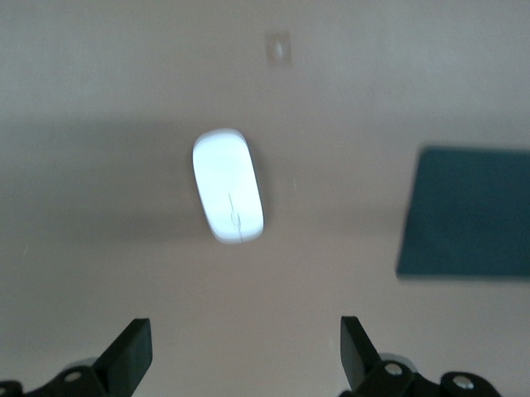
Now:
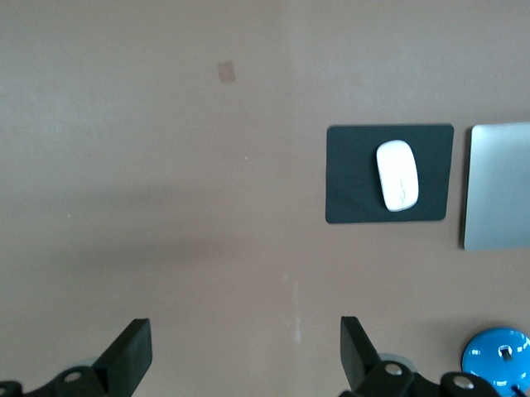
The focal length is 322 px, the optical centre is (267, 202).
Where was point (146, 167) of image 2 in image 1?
[142, 187]
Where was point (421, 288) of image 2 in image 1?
[500, 357]
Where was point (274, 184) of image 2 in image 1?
[330, 223]
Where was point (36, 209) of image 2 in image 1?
out of view
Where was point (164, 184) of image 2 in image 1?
[168, 214]
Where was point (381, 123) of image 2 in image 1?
[500, 146]
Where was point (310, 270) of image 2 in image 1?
hidden
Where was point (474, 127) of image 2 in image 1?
out of view
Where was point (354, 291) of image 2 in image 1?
[414, 357]
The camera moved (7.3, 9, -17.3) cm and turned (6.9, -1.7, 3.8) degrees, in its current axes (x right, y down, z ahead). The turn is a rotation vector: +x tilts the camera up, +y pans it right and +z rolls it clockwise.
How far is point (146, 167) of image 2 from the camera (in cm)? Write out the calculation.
Same point in image 1: (142, 187)
Lens distortion: small
Without the rotation = (142, 187) rotated by (-6.9, 1.7, -3.8) degrees = (153, 234)
Shift in y = 234 - 167 = 67 px
Pixels from centre = 234 - 202 = 32 px
Depth = (focal length * move down - pixels from centre * move ahead) / shift = (322 * 9 - 32 * (-17.3)) / 67 = (2898 - (-553.6)) / 67 = 3451.6 / 67 = 51.5 cm
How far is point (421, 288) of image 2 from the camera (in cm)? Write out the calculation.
Same point in image 1: (500, 357)
Lens distortion: small
Without the rotation = (500, 357) rotated by (-6.9, 1.7, -3.8) degrees = (544, 394)
Shift in x = 544 - 421 = 123 px
Pixels from centre = 544 - 267 = 277 px
Depth = (focal length * move right - pixels from centre * move ahead) / shift = (322 * 7.3 - 277 * (-17.3)) / 123 = (2350.6 - (-4792.1)) / 123 = 7142.7 / 123 = 58.1 cm
